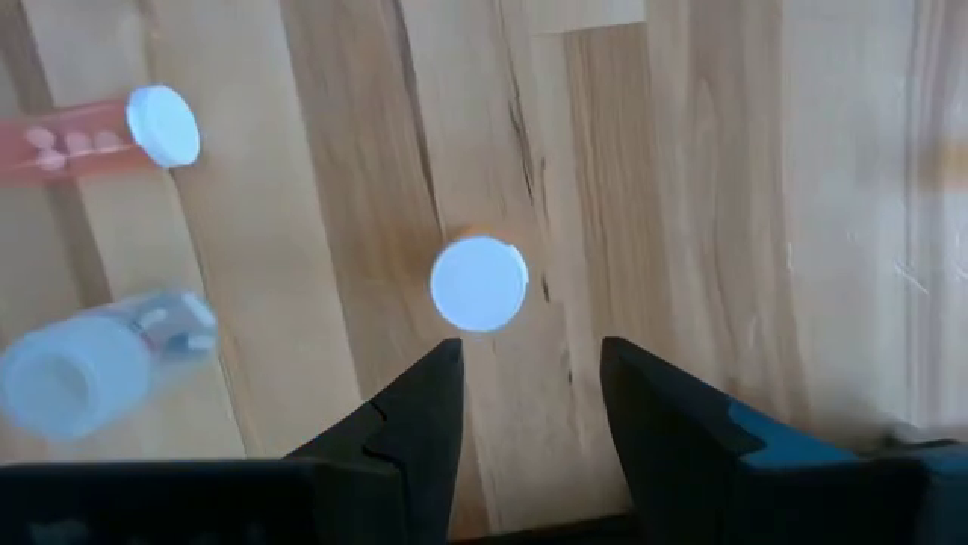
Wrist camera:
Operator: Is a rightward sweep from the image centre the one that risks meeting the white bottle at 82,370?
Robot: No.
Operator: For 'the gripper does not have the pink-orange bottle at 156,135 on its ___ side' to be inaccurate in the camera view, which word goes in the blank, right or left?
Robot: Left.
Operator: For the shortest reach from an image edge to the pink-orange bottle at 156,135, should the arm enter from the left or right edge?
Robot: Left.
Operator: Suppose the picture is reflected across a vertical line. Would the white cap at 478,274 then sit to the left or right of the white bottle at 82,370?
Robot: Left.
